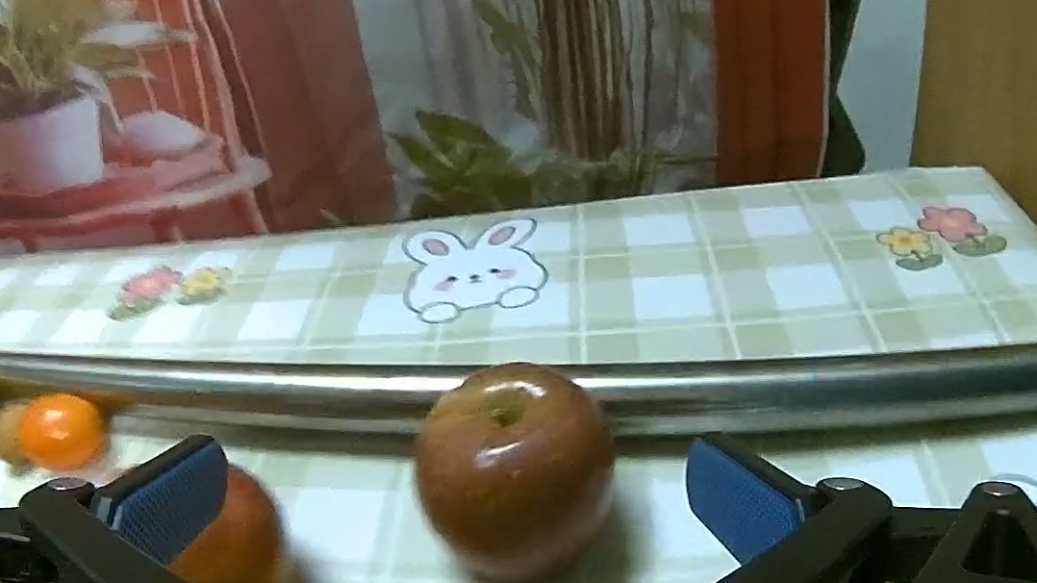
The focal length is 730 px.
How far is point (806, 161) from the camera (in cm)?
57.3
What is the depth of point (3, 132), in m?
0.607
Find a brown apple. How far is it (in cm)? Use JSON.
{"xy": [514, 450], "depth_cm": 19.5}
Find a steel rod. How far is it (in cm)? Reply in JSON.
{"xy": [941, 386], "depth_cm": 22.0}
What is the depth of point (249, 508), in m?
0.208
